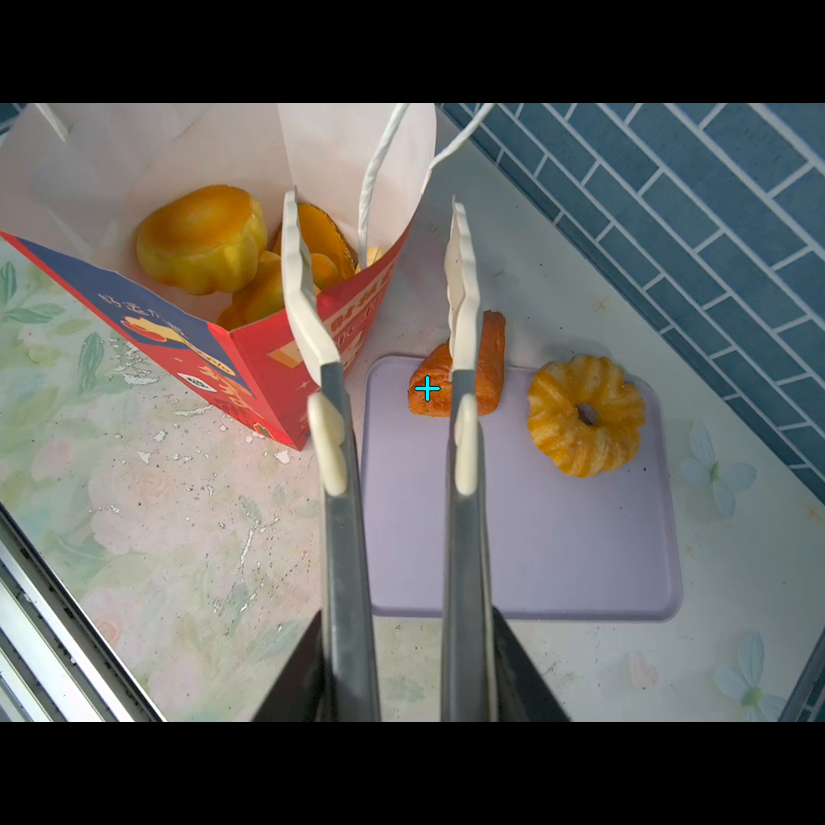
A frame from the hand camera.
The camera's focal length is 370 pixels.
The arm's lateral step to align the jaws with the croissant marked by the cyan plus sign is 34 mm right.
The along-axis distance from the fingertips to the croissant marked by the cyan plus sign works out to 321 mm.
